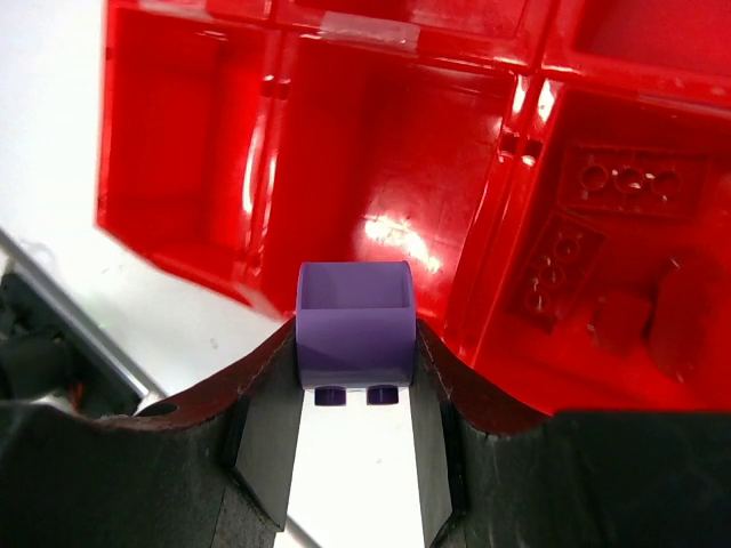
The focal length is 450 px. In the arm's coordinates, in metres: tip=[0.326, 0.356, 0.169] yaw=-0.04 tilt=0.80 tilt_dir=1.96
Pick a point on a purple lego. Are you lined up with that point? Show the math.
Purple lego: pixel (356, 308)
Spot straight below the gripper: (358, 327)
Error right in the image ≈ 0.010 m
Error up in the image ≈ 0.012 m
Image right, in the arm's axes = (cos(yaw), sin(yaw)) = (cos(-0.04), sin(-0.04)) = (0.999, -0.040)
Image up, in the arm's axes = (-sin(yaw), cos(yaw)) = (0.040, 0.999)
Move = error right × image right + error up × image up = 0.010 × (0.999, -0.040) + 0.012 × (0.040, 0.999) = (0.010, 0.012) m
New position = tip + move = (0.326, 0.356) + (0.010, 0.012) = (0.336, 0.368) m
Length of the move = √(0.010² + 0.012²) = 0.016 m
Lined up (within 0.02 m)? 0.016 < 0.02, so yes
